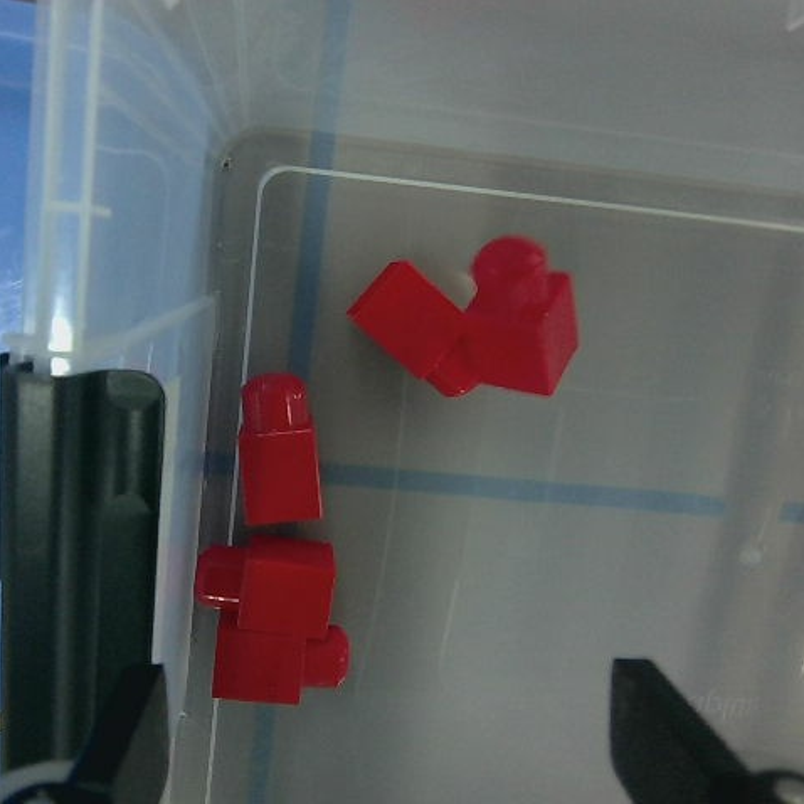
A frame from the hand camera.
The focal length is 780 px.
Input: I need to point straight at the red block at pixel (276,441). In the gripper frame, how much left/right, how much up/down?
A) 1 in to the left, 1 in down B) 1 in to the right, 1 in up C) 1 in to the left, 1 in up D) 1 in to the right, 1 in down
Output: C
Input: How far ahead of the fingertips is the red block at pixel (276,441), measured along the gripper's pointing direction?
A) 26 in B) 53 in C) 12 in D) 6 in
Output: D
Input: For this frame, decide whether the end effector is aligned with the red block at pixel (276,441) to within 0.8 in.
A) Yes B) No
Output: B
